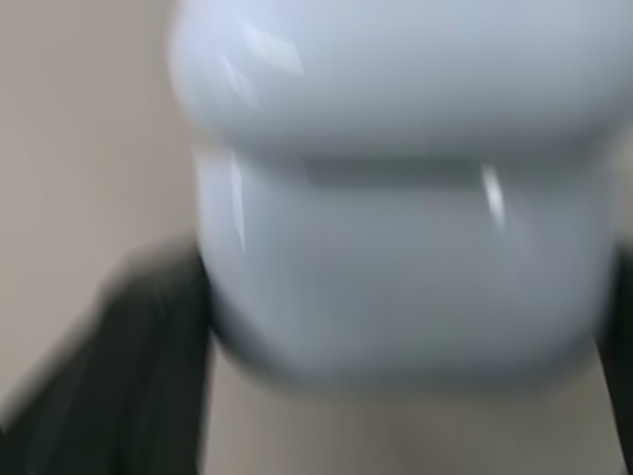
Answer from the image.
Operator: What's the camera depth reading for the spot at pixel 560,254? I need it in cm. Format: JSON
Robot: {"estimate_cm": 8.0}
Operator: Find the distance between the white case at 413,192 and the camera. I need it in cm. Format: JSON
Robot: {"estimate_cm": 7.8}
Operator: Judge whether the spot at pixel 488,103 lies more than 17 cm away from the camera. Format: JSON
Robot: {"estimate": false}
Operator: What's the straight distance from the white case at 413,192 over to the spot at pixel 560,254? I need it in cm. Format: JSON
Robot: {"estimate_cm": 1.7}
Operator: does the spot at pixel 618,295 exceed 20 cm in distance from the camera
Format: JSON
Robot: {"estimate": false}
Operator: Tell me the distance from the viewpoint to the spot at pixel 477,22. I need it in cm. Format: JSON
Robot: {"estimate_cm": 6.8}
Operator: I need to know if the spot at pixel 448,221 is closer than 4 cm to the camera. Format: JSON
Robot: {"estimate": false}
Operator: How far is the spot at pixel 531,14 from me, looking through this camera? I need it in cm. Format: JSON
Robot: {"estimate_cm": 6.7}
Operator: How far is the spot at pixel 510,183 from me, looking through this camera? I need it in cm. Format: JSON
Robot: {"estimate_cm": 7.8}
